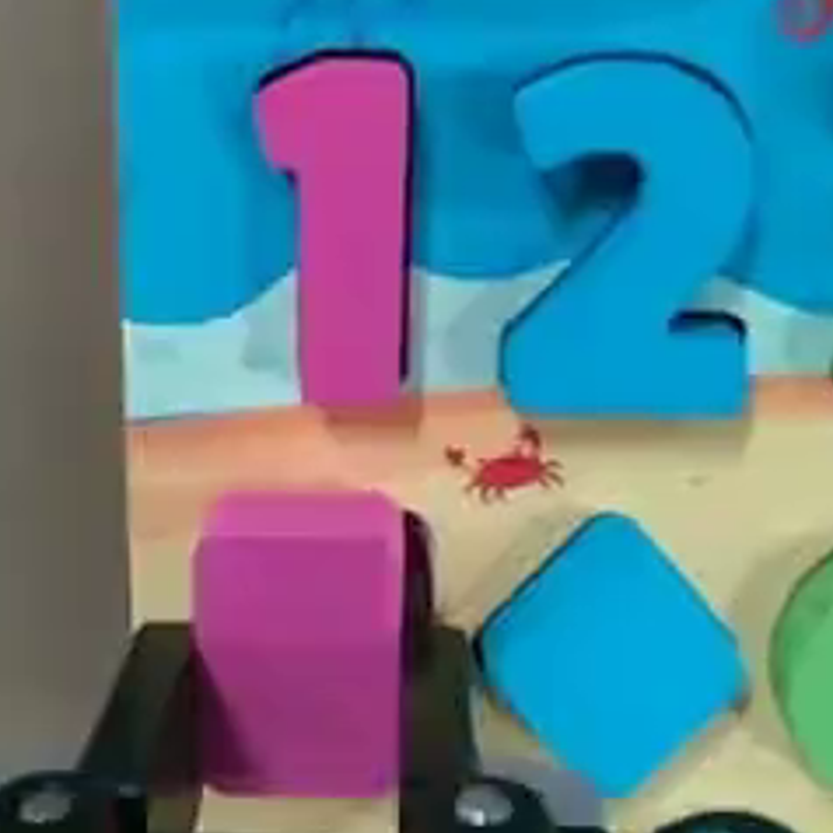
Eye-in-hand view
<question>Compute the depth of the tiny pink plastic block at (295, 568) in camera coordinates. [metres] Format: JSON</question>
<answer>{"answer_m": 0.146}</answer>
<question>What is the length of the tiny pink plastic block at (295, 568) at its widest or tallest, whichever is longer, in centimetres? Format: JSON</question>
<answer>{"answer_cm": 3.3}</answer>
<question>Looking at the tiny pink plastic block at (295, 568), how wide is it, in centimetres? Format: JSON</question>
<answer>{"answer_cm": 2.2}</answer>
